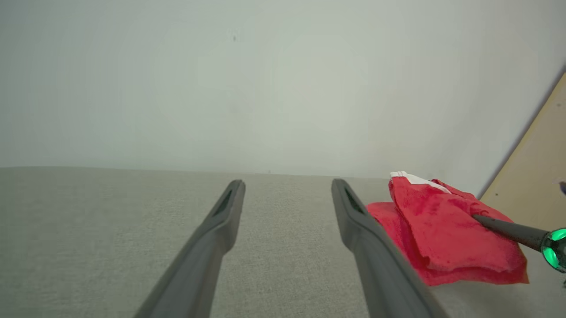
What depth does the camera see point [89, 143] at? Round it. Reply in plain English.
The distance from the camera to point [89, 143] is 49 cm.
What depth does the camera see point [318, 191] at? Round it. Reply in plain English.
The distance from the camera to point [318, 191] is 42 cm.
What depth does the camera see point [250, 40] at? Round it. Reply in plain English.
The distance from the camera to point [250, 40] is 51 cm.
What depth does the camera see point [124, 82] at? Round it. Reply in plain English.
The distance from the camera to point [124, 82] is 46 cm.
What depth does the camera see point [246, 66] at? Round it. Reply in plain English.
The distance from the camera to point [246, 66] is 53 cm.
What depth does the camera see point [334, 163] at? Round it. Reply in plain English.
The distance from the camera to point [334, 163] is 75 cm.
